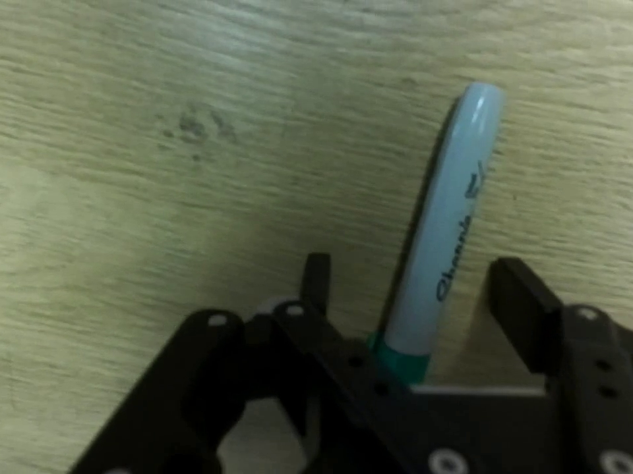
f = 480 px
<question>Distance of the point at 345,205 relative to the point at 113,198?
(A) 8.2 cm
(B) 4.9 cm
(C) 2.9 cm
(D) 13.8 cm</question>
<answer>A</answer>
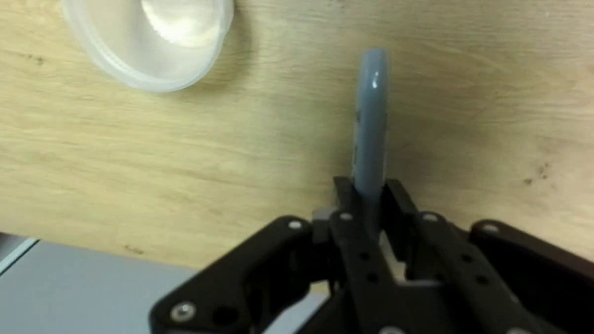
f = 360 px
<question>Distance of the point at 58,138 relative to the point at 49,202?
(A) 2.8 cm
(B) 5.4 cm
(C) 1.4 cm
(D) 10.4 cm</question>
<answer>D</answer>
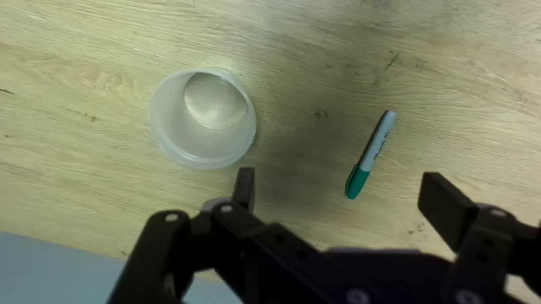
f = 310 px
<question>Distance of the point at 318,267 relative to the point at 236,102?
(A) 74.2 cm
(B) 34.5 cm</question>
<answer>B</answer>
